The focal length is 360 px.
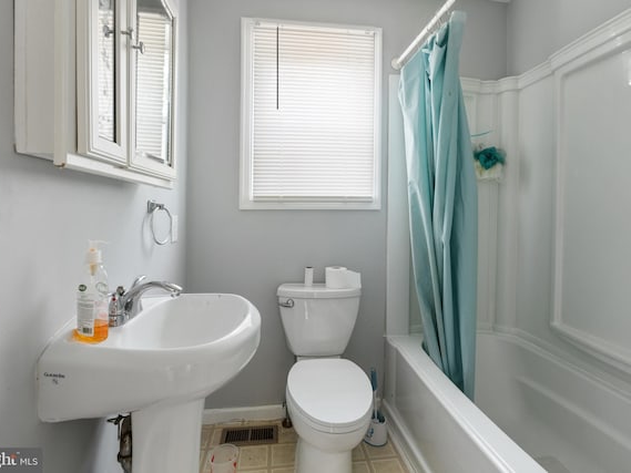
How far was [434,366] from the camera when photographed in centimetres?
161

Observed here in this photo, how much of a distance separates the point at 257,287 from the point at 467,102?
155 centimetres

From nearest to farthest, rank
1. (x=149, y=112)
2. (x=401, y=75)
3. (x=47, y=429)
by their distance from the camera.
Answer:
1. (x=47, y=429)
2. (x=149, y=112)
3. (x=401, y=75)

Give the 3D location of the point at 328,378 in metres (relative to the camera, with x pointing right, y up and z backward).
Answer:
(0.06, -0.61, -1.54)

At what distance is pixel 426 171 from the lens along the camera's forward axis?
62.8 inches

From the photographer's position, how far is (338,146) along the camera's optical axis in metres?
2.02

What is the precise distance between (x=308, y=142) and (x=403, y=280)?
933 millimetres

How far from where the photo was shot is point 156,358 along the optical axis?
29.7 inches

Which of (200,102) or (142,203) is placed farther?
(200,102)

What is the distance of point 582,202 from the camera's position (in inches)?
62.4

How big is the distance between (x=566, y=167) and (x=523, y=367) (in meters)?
1.02

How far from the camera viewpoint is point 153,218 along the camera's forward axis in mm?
1456

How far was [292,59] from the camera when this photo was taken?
1977 mm

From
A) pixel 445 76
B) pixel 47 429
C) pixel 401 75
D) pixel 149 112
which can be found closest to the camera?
pixel 47 429

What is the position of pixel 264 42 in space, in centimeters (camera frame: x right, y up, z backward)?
(-28, 105, -196)

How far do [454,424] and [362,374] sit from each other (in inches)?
17.2

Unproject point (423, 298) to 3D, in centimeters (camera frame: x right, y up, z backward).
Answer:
(51, -29, -169)

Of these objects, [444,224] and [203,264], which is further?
[203,264]

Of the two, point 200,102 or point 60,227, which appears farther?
point 200,102

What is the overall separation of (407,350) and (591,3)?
1.78 meters

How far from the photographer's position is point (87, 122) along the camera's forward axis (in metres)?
0.72

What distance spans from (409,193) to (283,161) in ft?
2.35

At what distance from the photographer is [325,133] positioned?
2011 mm
